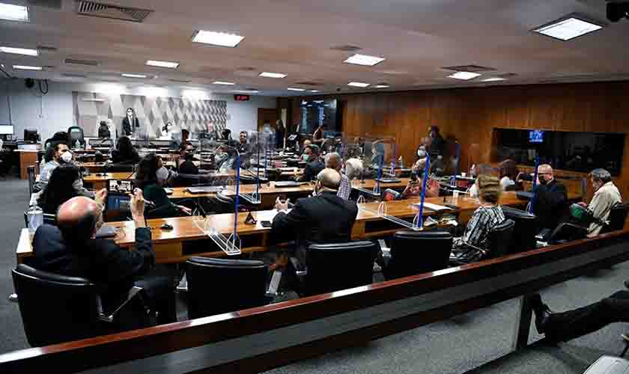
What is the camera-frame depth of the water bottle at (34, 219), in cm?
292.6
